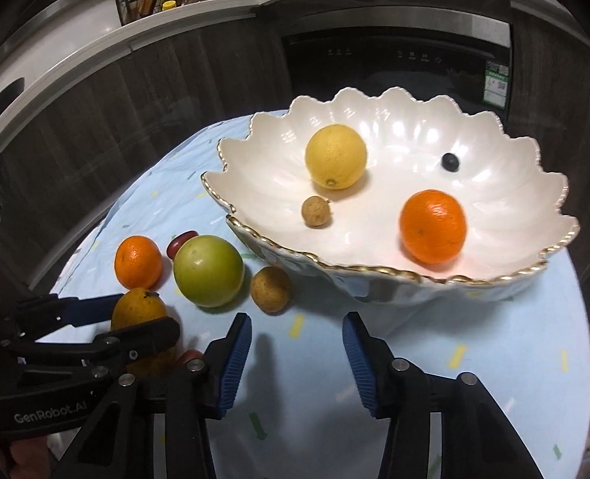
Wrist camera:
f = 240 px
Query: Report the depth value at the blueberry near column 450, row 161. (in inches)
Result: 7.9
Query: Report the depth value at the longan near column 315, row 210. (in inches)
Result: 6.7
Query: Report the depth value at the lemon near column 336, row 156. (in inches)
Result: 6.9
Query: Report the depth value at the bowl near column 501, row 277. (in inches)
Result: 2.4
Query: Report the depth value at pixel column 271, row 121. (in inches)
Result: 9.1
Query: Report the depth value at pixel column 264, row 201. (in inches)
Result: 7.4
